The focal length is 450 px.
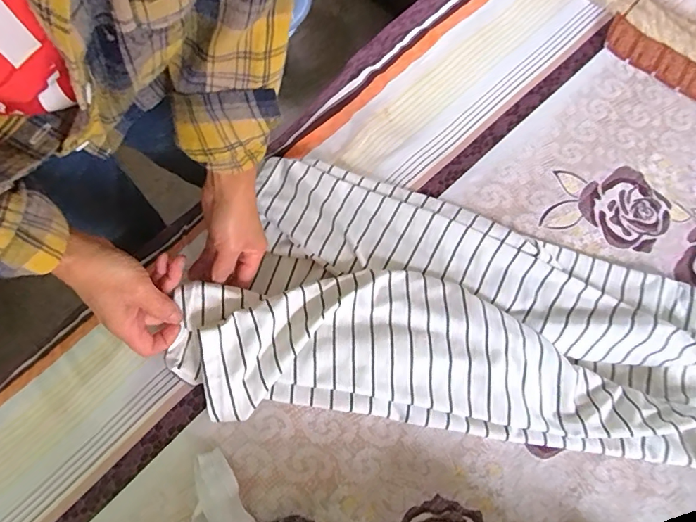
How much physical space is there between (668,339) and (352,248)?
36.5cm

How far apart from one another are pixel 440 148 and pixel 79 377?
51.8cm

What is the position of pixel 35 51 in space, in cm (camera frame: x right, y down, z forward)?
(-15.9, -10.7, 22.1)

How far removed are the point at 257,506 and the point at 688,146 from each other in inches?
28.02

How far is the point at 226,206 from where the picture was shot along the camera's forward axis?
16.99 inches

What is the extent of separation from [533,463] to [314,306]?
0.28 metres

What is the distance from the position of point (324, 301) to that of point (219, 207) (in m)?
0.15

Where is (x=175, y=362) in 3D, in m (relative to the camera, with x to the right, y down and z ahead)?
(-0.176, 0.104, 0.451)

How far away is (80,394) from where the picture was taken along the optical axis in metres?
0.48

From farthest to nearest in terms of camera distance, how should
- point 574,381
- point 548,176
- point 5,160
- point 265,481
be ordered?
point 548,176 > point 574,381 > point 265,481 > point 5,160

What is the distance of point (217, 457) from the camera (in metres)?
0.43

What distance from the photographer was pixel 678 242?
59.6cm

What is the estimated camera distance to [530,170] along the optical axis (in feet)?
1.96

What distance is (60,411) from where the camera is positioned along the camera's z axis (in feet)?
1.55

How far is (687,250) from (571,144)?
19.4 cm

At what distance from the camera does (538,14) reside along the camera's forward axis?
710mm

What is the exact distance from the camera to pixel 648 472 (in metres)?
0.49

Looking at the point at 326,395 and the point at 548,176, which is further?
the point at 548,176

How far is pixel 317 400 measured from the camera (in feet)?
1.51

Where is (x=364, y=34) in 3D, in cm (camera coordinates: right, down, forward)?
(5.2, -71.9, 143.6)

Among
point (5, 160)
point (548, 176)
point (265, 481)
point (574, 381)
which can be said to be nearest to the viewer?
point (5, 160)

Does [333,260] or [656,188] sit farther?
[656,188]

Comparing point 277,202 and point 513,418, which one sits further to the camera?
point 277,202
